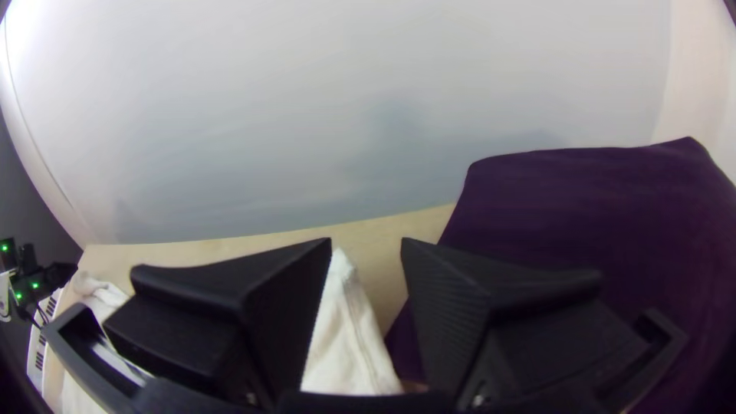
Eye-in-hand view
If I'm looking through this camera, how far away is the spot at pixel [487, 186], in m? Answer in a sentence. Seen from the camera, the spot at pixel [487, 186] lies at a depth of 0.165 m.
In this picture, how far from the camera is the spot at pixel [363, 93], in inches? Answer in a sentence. The range from the camera to the spot at pixel [363, 93] is 12.9 in.
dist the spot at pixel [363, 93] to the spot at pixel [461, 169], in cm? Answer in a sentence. Measured in 3D, the distance from the spot at pixel [363, 93] to the spot at pixel [461, 169] is 19.6 cm.
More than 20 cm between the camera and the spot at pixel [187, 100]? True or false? true
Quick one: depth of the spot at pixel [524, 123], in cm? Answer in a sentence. Seen from the camera, the spot at pixel [524, 123] lies at a depth of 35.2 cm.
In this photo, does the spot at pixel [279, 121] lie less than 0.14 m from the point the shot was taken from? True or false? false
